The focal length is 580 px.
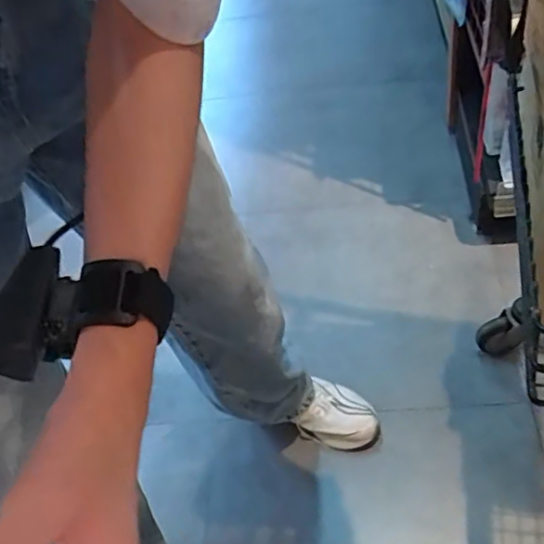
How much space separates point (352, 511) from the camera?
3.272 feet

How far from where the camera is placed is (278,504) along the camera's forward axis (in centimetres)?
99.9

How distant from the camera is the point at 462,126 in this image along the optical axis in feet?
4.74

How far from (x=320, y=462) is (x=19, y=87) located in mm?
807

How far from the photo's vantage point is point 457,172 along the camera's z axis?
5.003 ft

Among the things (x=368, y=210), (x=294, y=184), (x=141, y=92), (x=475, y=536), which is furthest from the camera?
(x=294, y=184)

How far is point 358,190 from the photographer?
153.7 cm

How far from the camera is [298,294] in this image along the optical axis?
1348 mm

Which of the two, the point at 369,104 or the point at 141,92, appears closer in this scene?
the point at 141,92

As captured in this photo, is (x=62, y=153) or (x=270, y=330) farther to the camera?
(x=270, y=330)

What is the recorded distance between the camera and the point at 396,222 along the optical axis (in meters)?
1.44

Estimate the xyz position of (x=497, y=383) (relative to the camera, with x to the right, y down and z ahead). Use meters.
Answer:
(0.452, 0.223, 1.104)

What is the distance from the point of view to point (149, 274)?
0.30 meters

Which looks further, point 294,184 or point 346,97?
point 346,97

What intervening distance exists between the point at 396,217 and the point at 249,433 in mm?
680

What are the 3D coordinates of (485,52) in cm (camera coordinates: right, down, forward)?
(43.0, -43.9, 111.9)

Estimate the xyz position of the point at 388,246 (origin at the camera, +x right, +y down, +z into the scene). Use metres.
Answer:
(0.289, -0.062, 1.383)

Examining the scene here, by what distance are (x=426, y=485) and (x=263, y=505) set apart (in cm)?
28.7

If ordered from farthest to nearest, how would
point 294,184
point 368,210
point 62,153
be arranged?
point 294,184
point 368,210
point 62,153

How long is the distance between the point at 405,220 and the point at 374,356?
431mm

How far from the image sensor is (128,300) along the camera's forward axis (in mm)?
294

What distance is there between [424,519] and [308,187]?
94.4cm

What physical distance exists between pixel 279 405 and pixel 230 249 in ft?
1.41
